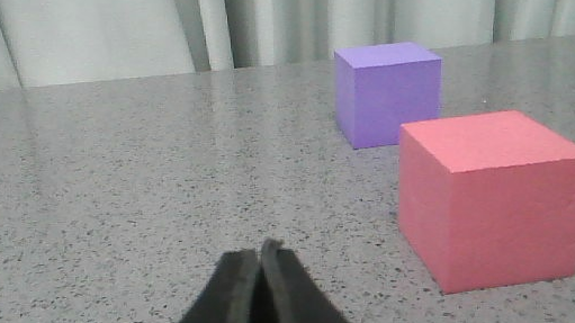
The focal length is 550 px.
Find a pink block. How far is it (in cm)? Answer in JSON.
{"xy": [496, 186], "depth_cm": 22.3}
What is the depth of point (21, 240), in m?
0.315
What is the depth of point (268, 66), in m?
0.632
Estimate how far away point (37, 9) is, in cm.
59.8
